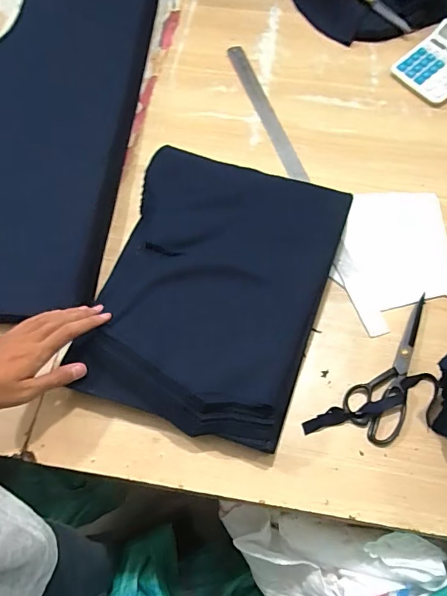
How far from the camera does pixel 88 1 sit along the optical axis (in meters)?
0.866

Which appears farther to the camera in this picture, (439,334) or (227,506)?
(227,506)

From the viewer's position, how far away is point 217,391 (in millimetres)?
506

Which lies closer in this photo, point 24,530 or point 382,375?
point 24,530

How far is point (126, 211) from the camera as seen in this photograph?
723mm

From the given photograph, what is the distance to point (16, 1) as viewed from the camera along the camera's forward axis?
96.6 centimetres

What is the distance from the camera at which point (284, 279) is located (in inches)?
22.73

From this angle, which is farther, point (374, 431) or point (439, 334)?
point (439, 334)

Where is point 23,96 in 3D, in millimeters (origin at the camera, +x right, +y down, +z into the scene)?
(-366, -367, 871)

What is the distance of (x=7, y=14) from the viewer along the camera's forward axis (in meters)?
0.949

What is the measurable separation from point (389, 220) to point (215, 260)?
0.993ft

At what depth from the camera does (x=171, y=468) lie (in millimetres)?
532

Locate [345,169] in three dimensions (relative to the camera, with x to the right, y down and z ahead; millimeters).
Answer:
(211, -215, 743)

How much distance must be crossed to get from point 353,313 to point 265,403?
0.215 metres

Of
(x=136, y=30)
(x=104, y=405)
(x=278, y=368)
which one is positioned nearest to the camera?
(x=278, y=368)

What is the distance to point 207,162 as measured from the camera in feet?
2.217

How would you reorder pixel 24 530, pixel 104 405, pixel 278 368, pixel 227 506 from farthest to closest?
1. pixel 227 506
2. pixel 104 405
3. pixel 278 368
4. pixel 24 530

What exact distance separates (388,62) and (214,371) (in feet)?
2.352

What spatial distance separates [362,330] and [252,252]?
193mm

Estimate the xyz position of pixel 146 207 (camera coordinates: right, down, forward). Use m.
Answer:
(-0.107, -0.125, 0.642)

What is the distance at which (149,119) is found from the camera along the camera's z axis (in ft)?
2.638

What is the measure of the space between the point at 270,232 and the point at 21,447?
0.432m

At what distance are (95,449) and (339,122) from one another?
676mm
